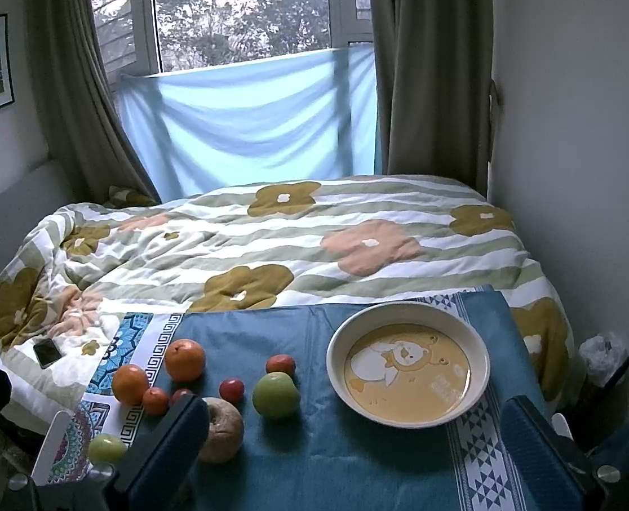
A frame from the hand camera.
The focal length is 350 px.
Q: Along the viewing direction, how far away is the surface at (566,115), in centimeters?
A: 80.4 centimeters
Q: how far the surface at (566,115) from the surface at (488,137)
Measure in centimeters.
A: 55.1 centimeters
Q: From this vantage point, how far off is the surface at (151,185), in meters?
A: 1.715 meters
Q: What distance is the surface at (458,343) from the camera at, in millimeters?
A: 419 millimeters
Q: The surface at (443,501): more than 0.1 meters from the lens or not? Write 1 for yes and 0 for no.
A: 1
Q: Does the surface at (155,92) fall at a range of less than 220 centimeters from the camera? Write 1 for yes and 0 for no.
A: 1
